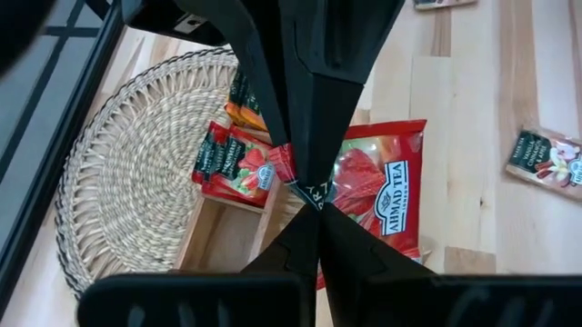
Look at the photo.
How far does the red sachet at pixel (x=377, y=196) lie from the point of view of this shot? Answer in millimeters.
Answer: about 118 mm
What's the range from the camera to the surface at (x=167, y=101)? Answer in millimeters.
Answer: about 404 mm
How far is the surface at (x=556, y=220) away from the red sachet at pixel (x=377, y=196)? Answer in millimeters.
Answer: about 278 mm
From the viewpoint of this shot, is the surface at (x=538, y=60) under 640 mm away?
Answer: yes
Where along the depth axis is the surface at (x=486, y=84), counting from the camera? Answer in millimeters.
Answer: about 335 mm
